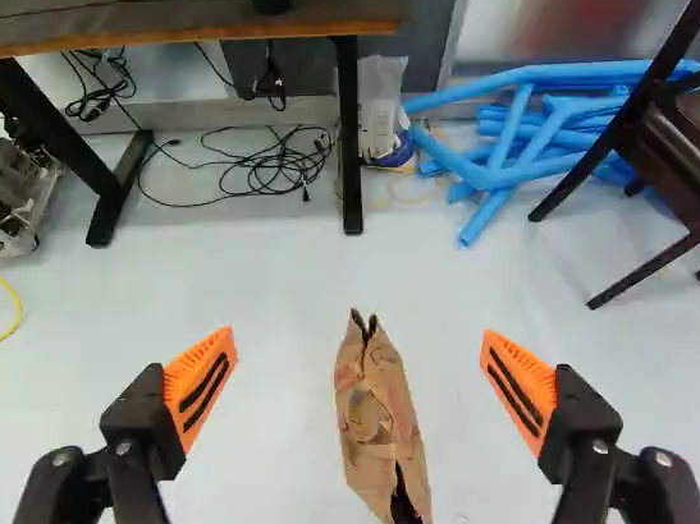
[request] From the camera, how far is point (376, 207)?
[reply] 44.8 inches
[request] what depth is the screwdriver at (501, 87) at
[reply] No screwdriver visible
[request] What's the camera depth reading for the bag at (379, 439)?
[reply] 20.1 inches
[request] Tell me if point (218, 138) is nearer to the camera than 20 inches.
[reply] Nope
